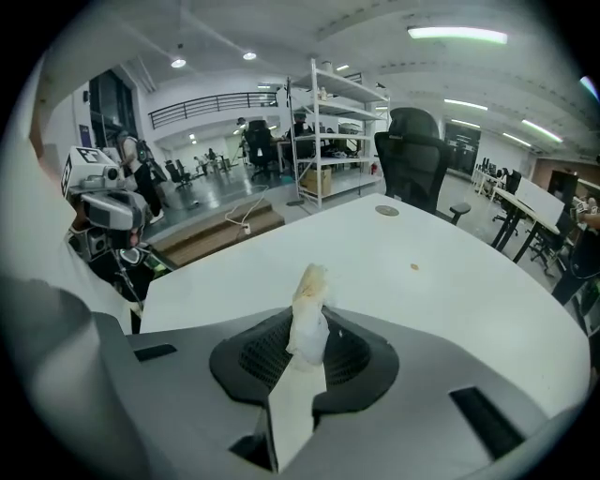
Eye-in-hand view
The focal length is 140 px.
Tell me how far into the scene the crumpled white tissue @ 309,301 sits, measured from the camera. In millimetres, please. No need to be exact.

98 mm.

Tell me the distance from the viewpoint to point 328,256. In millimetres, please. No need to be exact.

207 mm.

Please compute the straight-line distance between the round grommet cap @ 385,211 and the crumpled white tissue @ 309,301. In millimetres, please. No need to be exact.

298 mm.

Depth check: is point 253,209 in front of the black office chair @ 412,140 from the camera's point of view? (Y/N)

N.

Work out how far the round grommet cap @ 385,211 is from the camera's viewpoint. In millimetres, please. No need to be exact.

305 mm.

